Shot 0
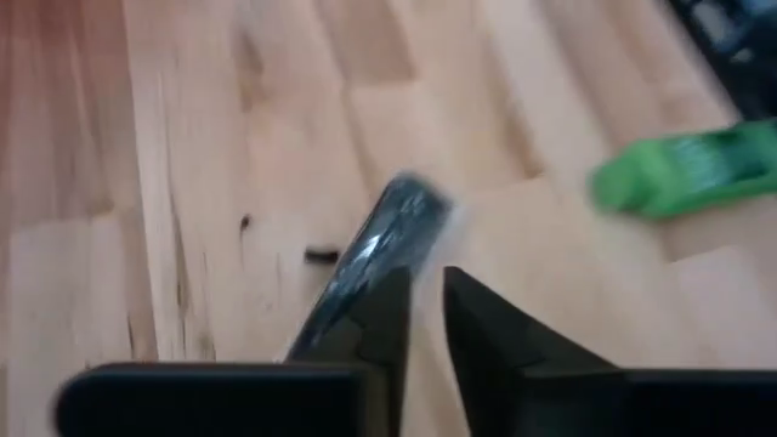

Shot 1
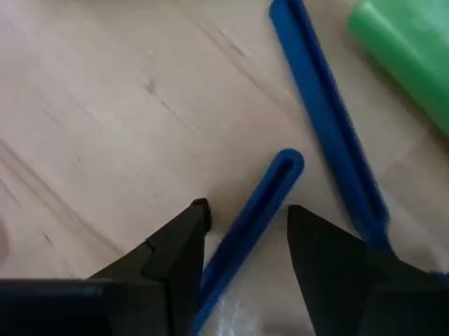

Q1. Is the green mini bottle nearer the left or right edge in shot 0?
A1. right

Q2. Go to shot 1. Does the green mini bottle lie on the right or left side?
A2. right

